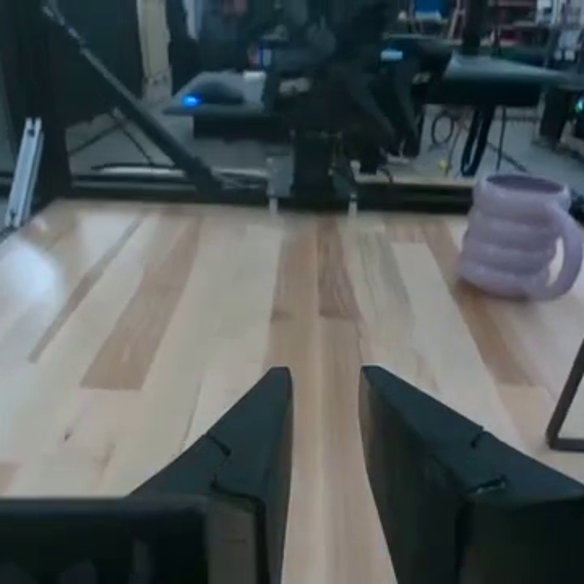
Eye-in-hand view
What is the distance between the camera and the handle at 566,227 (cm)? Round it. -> approximately 44 centimeters
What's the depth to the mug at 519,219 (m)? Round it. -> approximately 0.47 meters
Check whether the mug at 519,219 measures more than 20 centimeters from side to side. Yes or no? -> no
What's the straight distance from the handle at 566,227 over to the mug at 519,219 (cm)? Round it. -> approximately 4 centimeters
